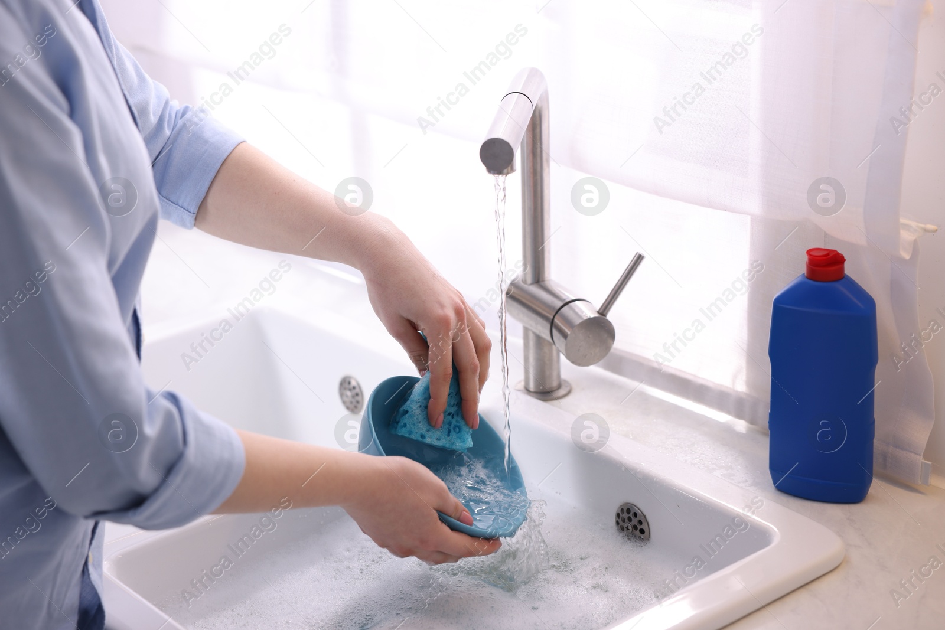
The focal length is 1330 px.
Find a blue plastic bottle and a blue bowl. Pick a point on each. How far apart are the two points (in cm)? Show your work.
Blue plastic bottle: at (823, 384), depth ~ 108.2 cm
Blue bowl: at (445, 459), depth ~ 117.8 cm
Difference in the image plane ~ 31.8 cm
Depth difference = 117.8 - 108.2 = 9.6 cm
Distance = sqrt(difference in the image plane**2 + depth difference**2) = sqrt(31.8**2 + 9.6**2) = 33.2 cm
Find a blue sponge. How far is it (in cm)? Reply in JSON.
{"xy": [420, 423], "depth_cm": 111.7}
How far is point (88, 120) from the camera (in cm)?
80.9
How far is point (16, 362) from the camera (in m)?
0.79
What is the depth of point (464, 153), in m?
1.47
